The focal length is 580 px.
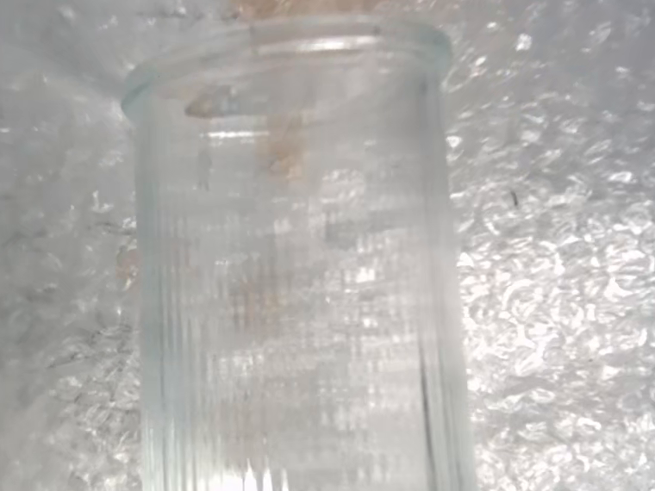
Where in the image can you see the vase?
[302,424]

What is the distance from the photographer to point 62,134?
12.8cm

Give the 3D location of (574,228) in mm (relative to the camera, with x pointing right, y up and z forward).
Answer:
(61, 3, 175)

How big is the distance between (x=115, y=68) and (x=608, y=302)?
0.464 ft

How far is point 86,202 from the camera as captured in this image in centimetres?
13.2

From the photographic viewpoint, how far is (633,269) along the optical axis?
181mm

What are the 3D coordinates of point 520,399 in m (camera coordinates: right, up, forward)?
(0.050, -0.040, 0.172)

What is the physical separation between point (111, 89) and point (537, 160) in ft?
0.36

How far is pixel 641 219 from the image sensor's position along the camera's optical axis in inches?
7.18

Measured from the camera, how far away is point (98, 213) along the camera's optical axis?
0.442ft

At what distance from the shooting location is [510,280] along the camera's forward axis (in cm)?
17.0

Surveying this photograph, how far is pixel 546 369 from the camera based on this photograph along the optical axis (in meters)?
0.17

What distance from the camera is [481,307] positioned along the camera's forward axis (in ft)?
0.55
